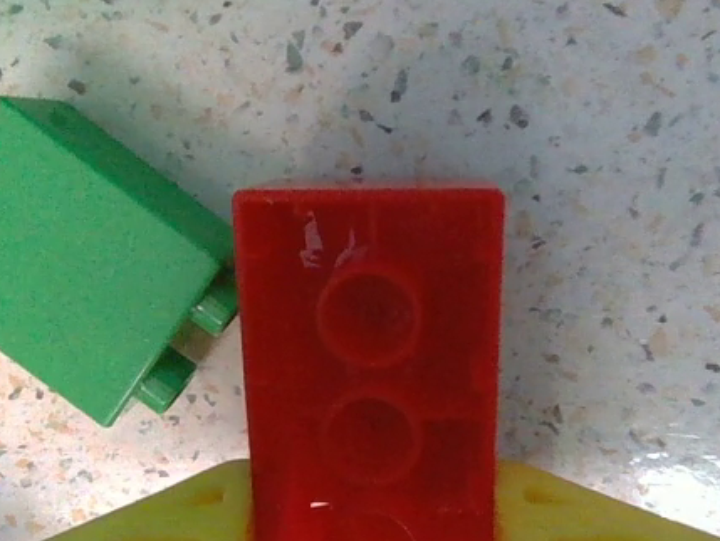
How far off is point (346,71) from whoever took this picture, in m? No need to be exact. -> About 0.10 metres.
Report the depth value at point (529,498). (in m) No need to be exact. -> About 0.08 metres.
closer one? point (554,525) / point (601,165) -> Point (554,525).
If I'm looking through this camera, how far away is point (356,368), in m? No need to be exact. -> About 0.08 metres.
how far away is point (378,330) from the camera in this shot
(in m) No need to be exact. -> About 0.08 metres.
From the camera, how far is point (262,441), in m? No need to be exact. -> About 0.08 metres.
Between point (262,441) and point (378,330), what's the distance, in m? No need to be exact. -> About 0.02 metres.
